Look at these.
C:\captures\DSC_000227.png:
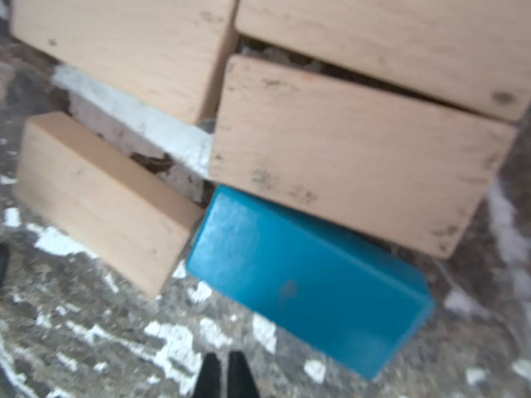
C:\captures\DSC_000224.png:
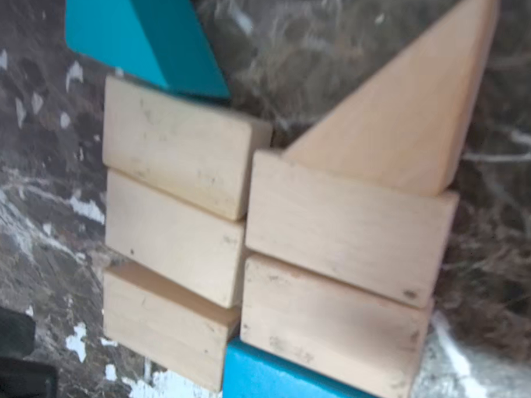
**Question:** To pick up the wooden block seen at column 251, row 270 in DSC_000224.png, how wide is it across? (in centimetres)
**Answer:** About 3.0 cm.

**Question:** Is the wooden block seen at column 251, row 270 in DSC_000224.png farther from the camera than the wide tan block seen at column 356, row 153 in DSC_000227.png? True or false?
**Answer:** True.

